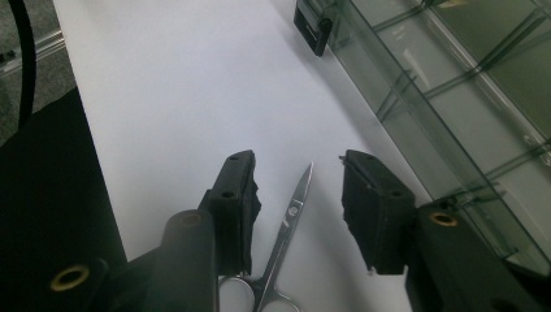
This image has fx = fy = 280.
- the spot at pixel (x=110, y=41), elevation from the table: 0 mm
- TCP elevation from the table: 28 mm
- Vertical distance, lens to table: 138 mm
